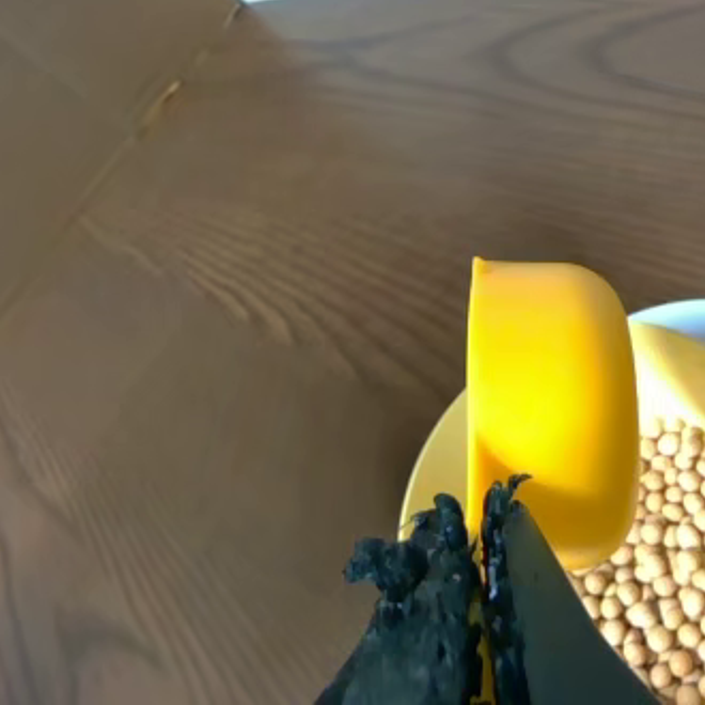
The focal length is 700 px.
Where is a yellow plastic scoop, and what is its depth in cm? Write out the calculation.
Position in the image: (550, 349)
Endpoints: (469, 412), (636, 414)
Size in pixels = √((636 - 469)² + (414 - 412)²) = 167 px
True size ≈ 3.0 cm
Depth = focal length · true size / size in pixels = 700 · 3.0 / 167 = 12.6 cm
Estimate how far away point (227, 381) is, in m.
0.466
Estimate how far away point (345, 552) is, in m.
0.338
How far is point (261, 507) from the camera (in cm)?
38.5
